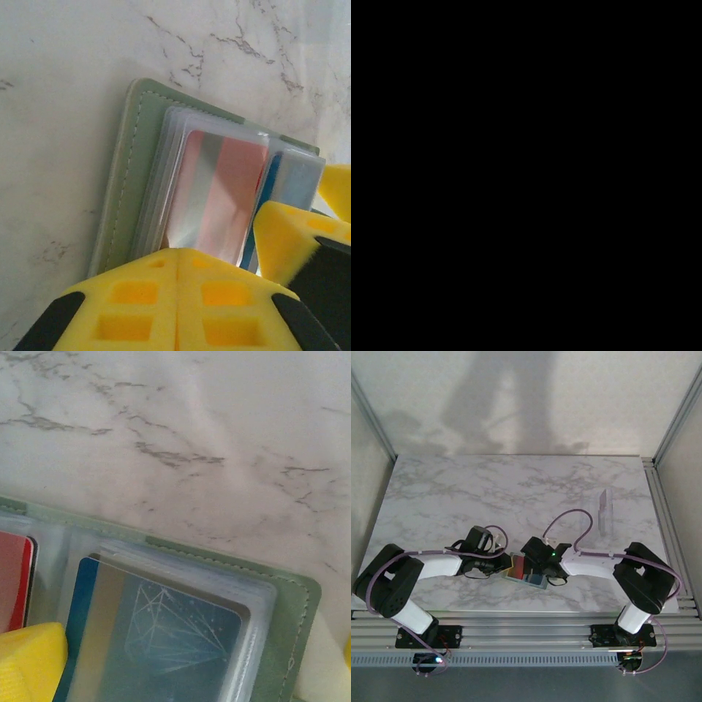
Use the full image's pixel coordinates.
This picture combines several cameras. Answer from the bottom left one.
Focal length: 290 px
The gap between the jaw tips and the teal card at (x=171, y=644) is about 0.5 in.
